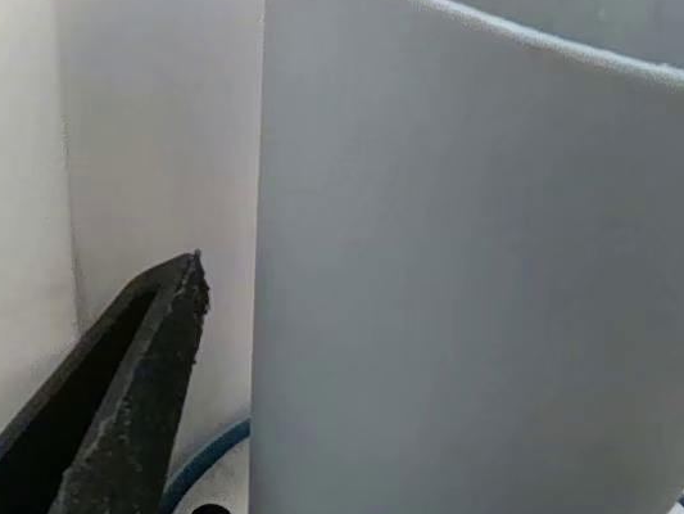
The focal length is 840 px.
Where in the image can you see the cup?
(513, 360)

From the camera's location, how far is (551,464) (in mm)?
106

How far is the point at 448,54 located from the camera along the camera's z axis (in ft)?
0.258

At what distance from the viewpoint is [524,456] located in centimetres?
10.5

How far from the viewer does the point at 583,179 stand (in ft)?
0.264
